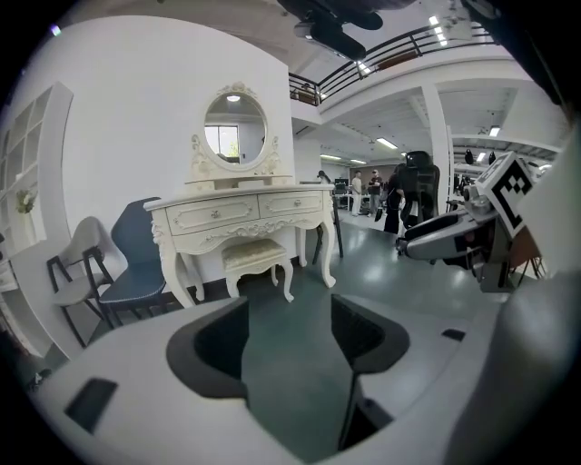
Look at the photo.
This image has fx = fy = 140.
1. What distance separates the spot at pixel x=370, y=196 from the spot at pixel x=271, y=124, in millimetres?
4285
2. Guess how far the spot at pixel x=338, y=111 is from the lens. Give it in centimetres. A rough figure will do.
214
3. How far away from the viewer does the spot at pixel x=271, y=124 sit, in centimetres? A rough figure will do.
86
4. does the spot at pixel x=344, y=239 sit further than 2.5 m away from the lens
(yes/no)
No
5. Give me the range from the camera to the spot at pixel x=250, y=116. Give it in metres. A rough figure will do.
0.78
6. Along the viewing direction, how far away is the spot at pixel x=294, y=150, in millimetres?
3464
